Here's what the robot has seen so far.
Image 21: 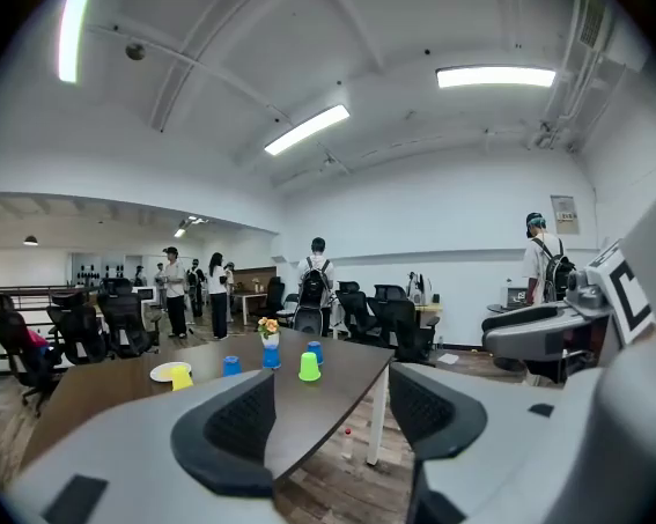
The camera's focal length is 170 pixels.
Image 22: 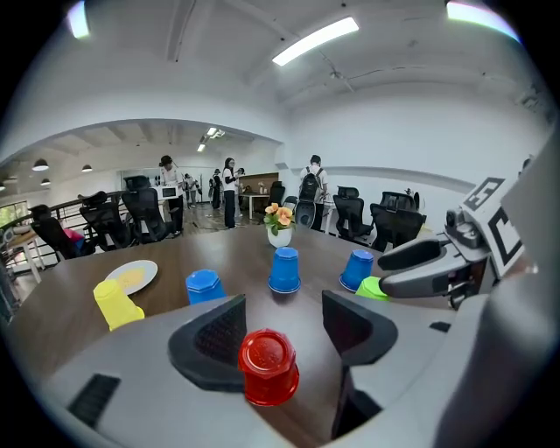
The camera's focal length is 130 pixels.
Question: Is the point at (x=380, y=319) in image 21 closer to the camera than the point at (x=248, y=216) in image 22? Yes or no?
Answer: Yes

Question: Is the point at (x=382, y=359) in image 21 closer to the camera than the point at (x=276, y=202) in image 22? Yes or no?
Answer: Yes

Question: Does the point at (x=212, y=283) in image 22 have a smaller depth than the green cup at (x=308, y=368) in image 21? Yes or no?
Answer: Yes

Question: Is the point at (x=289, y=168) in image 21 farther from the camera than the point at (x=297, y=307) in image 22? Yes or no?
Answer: Yes

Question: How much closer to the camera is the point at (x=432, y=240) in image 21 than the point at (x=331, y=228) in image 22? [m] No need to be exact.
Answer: 0.4 metres

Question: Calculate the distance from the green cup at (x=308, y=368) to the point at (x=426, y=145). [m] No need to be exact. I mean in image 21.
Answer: 3.2 metres

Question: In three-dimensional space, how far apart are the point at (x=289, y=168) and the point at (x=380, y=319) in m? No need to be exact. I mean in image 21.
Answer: 3.2 metres

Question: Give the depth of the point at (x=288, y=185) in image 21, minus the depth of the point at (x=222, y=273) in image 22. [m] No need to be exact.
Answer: 3.3 metres

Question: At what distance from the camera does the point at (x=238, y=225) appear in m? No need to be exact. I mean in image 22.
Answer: 3.2 metres

